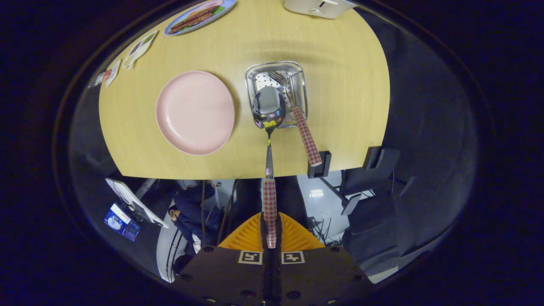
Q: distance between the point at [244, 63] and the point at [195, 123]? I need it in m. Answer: 0.180
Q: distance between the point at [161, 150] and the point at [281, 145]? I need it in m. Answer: 0.345
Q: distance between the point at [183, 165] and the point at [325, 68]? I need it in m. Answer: 0.449
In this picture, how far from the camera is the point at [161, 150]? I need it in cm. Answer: 29.2
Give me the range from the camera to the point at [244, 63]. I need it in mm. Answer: 203
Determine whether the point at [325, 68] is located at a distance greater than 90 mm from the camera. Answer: yes
